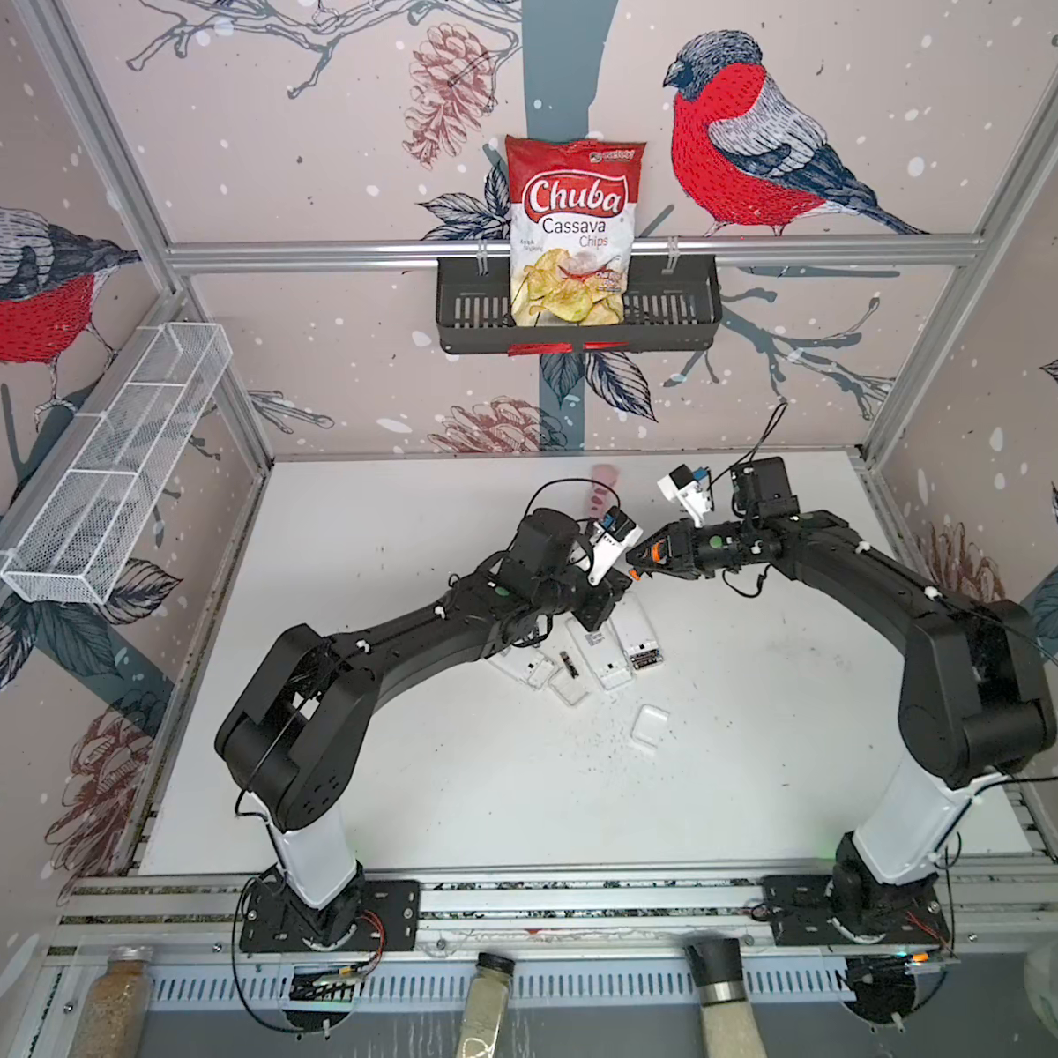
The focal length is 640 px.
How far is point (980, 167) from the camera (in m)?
0.88
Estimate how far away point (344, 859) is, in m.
0.63
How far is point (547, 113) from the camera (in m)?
0.84
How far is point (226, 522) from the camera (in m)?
1.19
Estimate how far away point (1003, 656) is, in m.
0.49
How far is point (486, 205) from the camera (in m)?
0.93
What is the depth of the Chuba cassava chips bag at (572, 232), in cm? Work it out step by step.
True span ≈ 16.9 cm
Edges: (509, 229), (634, 234)
Span in the image = √((634 − 509)² + (234 − 229)²) = 125 px
Depth = focal length × true span / span in the image = 640 × 16.9 / 125 = 86.5 cm
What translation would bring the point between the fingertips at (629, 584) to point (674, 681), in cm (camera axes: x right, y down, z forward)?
7.6, 15.1, 7.1
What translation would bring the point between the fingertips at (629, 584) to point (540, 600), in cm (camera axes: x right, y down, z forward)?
-12.1, 0.3, -13.9
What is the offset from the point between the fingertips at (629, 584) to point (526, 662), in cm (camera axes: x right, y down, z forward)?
-14.0, 12.5, 8.2
